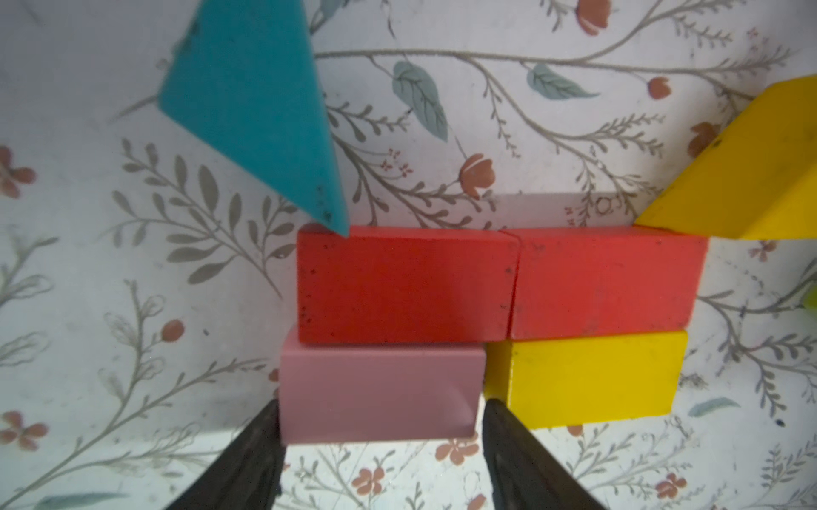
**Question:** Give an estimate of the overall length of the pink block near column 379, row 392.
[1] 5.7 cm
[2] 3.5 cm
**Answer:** [1]

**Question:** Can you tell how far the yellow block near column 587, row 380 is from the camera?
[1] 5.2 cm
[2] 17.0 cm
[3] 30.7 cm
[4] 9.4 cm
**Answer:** [4]

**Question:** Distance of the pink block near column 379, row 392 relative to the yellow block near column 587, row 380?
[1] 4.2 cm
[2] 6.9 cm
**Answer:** [2]

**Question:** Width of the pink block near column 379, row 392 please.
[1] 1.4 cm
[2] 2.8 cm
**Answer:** [2]

